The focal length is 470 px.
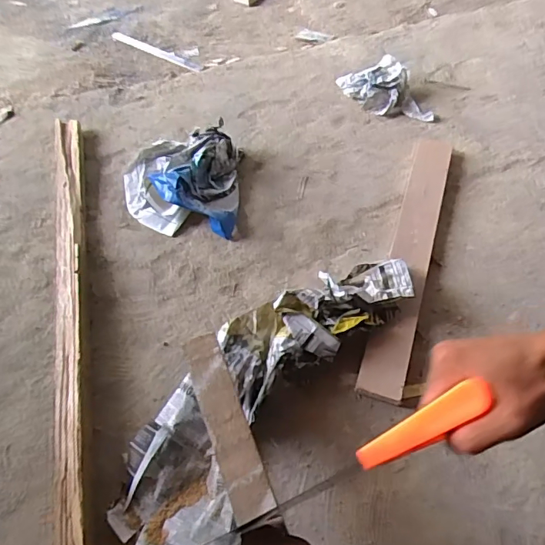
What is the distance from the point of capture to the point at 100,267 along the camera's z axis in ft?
2.38

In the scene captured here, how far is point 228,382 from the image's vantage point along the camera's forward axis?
0.50 meters

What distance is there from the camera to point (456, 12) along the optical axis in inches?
42.56

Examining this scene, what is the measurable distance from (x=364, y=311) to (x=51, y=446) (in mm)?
419

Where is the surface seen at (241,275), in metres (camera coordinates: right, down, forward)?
(-0.046, 0.005, 0.702)

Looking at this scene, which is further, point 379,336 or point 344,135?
point 344,135

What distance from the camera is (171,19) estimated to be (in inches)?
44.29

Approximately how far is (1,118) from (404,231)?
781 millimetres

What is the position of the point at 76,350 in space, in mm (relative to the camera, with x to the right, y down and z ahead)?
(-254, 101, 611)

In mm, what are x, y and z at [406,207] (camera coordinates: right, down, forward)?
(209, -102, 739)

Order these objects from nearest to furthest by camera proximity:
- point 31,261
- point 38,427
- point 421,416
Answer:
point 421,416, point 38,427, point 31,261

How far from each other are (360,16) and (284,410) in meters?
0.96

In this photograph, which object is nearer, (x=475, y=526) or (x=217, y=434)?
(x=217, y=434)

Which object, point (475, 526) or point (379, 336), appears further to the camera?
point (379, 336)

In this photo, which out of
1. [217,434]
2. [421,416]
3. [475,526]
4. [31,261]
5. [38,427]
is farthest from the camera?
[31,261]

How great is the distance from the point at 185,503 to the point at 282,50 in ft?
2.94

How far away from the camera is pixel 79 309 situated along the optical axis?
0.65 meters

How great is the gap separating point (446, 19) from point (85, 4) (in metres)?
0.87

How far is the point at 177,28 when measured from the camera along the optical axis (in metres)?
1.11

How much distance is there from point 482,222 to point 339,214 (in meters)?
0.22

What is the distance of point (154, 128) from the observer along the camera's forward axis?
88.2 cm

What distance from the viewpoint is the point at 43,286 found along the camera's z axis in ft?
2.31

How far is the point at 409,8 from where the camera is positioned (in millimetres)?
1119
